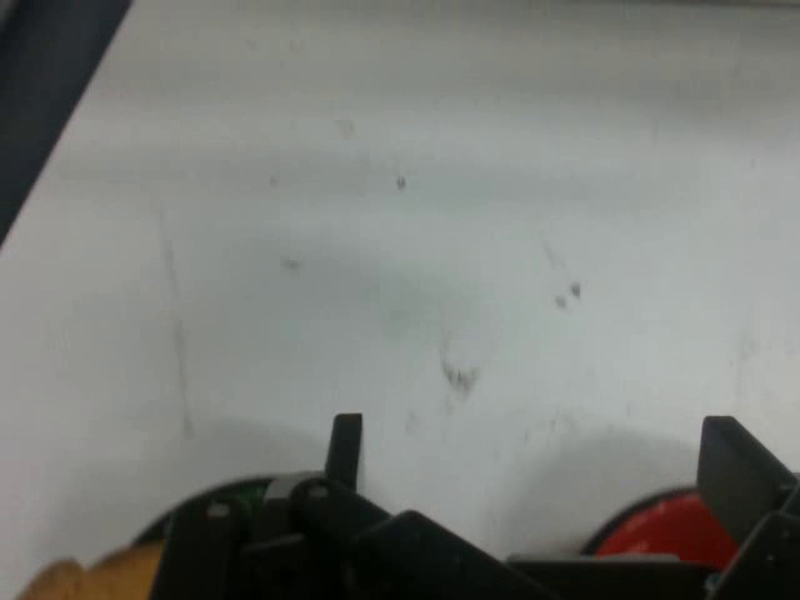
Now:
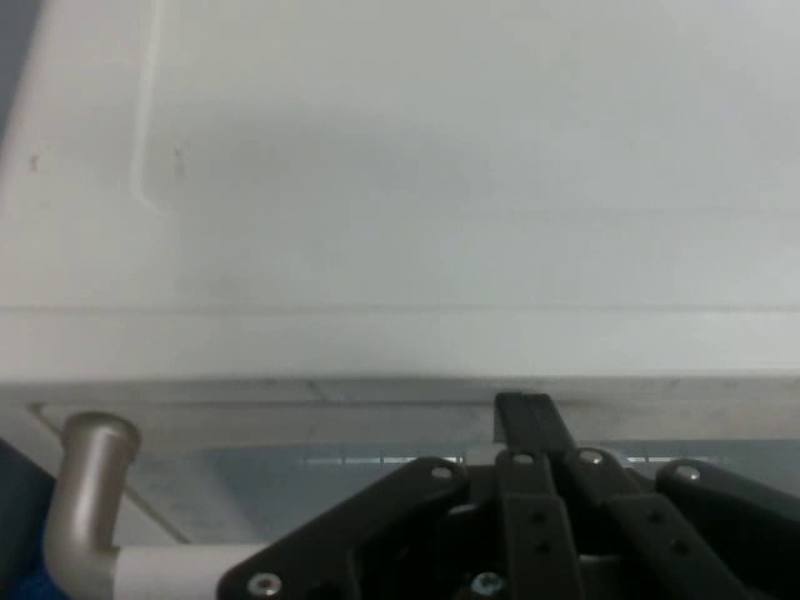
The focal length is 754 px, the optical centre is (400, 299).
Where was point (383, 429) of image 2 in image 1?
out of view
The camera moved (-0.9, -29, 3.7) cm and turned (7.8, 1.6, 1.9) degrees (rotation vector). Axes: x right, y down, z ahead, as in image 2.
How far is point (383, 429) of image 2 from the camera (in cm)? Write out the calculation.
Same point in image 1: out of view, so can't triangulate
Depth by eye ≈ 23.0 cm
